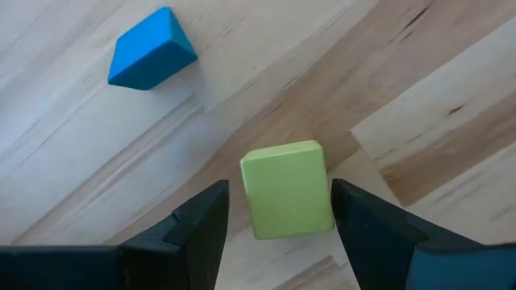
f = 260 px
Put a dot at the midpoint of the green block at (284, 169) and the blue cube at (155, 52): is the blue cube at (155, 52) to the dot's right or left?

left

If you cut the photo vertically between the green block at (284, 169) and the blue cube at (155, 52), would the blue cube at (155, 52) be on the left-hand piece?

yes

